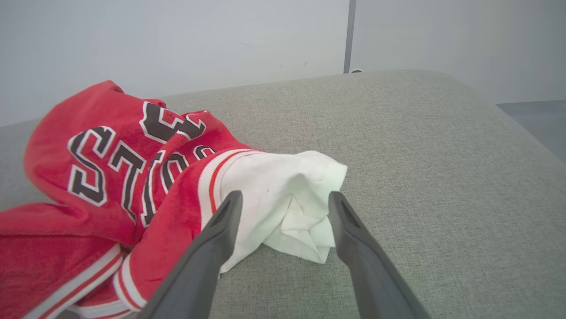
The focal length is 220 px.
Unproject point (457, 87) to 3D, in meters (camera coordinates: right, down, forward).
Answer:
(0.278, -0.113, 0.342)

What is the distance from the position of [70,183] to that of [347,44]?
0.59 m

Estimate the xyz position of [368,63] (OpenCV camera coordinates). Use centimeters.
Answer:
(24.4, -27.1, 62.3)

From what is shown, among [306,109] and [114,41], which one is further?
[114,41]

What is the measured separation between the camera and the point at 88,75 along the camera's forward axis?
1.733 ft

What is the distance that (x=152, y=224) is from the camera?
0.15 m

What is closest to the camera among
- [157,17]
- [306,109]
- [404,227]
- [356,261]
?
[356,261]

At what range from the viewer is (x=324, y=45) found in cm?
53.4

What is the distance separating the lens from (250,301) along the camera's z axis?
0.16m

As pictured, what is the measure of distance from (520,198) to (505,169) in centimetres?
3.6

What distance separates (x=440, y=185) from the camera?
0.20 metres

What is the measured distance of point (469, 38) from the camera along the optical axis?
0.58m

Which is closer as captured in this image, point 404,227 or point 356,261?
point 356,261

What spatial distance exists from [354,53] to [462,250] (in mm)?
570

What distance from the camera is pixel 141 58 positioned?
51.7 centimetres

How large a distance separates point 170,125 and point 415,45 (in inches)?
26.43

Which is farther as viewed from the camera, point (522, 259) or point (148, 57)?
point (148, 57)

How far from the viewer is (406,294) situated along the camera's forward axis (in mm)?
60

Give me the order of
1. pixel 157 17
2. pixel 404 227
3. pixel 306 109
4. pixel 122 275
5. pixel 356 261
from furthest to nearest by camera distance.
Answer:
pixel 157 17
pixel 306 109
pixel 404 227
pixel 122 275
pixel 356 261

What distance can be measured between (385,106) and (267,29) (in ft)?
1.14

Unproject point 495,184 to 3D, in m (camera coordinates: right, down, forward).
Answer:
(0.201, 0.025, 0.201)

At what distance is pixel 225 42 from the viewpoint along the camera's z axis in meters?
0.51

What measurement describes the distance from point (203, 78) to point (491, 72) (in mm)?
858
